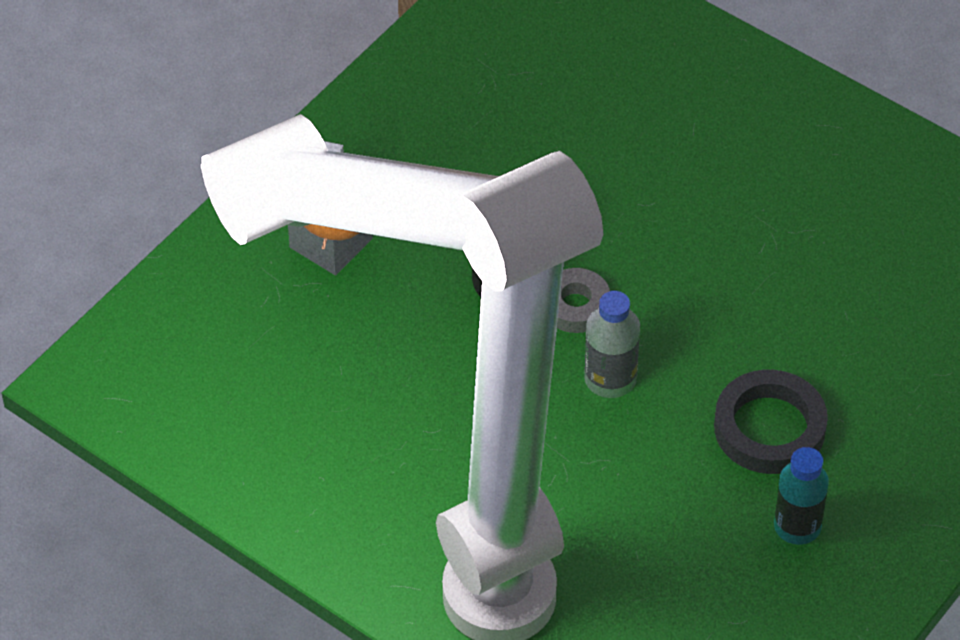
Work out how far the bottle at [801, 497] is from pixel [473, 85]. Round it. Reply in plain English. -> Estimated: 0.7 meters.
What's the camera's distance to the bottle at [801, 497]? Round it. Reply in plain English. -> Somewhere near 2.9 meters.
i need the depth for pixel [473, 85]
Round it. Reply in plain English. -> 3.3 meters.
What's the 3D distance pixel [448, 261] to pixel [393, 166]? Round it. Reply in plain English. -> Around 0.7 meters, point to point.
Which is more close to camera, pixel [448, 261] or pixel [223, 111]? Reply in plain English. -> Looks like pixel [448, 261].
